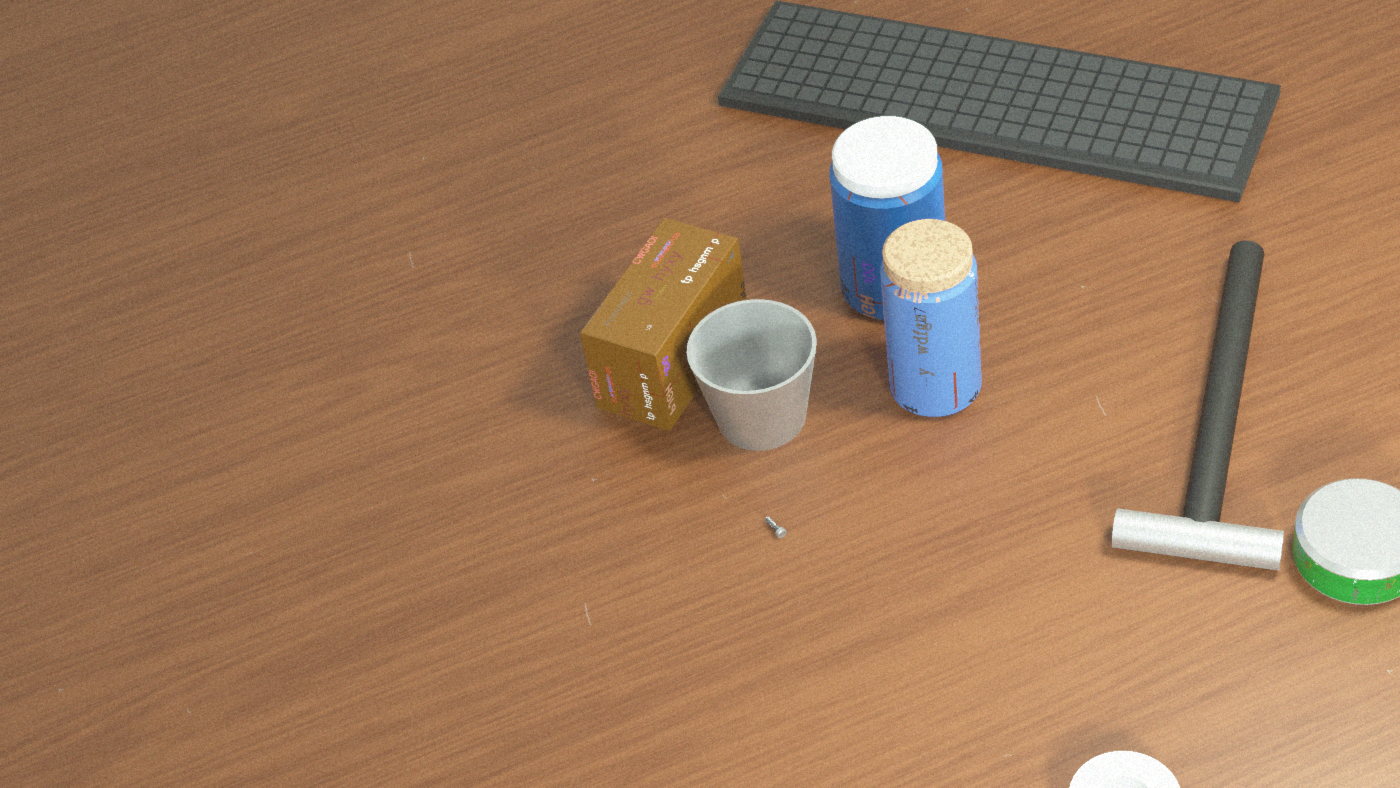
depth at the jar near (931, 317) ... 1.60 m
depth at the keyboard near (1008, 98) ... 1.88 m
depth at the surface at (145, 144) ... 1.99 m
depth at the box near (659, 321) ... 1.66 m
